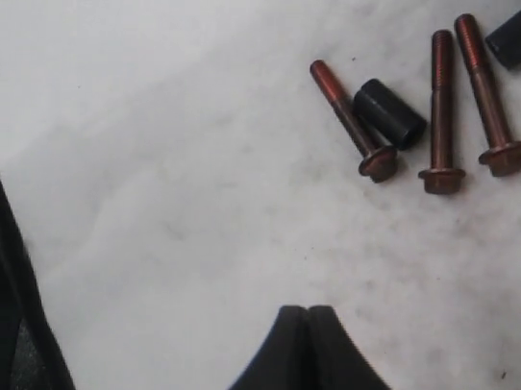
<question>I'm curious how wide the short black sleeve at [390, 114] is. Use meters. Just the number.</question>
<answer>0.017</answer>
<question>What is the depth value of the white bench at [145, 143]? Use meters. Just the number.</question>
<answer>0.305</answer>
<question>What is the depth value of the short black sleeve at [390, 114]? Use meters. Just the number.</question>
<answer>0.211</answer>
